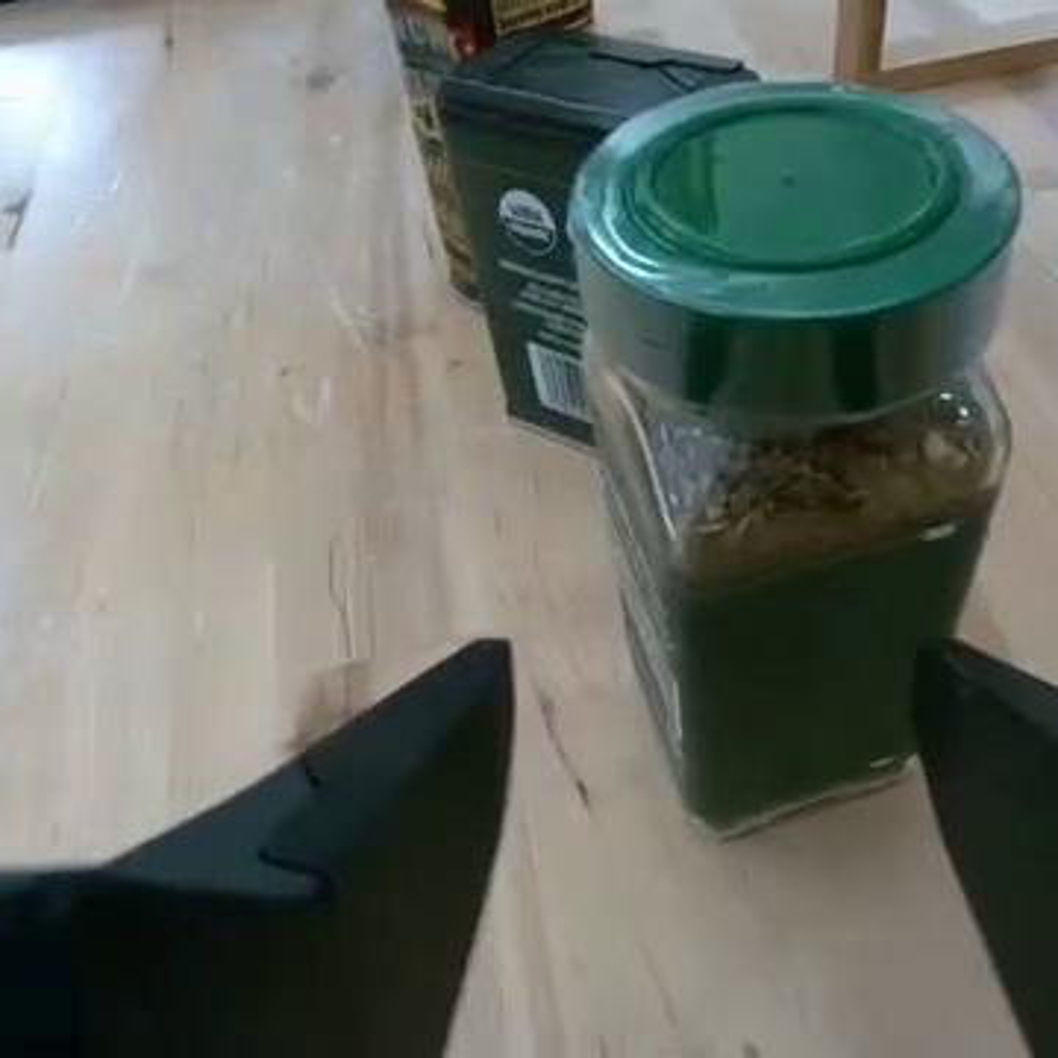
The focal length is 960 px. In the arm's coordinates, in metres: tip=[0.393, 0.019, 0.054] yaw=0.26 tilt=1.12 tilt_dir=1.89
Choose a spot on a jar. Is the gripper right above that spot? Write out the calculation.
Jar: pixel (794, 210)
Going straight down, the gripper lands at: (721, 688)
Offset right in the image ≈ 0.011 m
Offset up in the image ≈ 0.021 m
Image right, in the arm's axes = (cos(yaw), sin(yaw)) = (cos(0.26), sin(0.26)) = (0.966, 0.257)
Image up, in the arm's axes = (-sin(yaw), cos(yaw)) = (-0.257, 0.966)
Move = offset right × image right + offset up × image up = 0.011 × (0.966, 0.257) + 0.021 × (-0.257, 0.966) = (0.005, 0.023) m
Target = tip + move = (0.393, 0.019) + (0.005, 0.023) = (0.398, 0.042) m
Length of the move = √(0.005² + 0.023²) = 0.024 m
Lined up (within 0.02 m)? 0.024 ≥ 0.02, so no
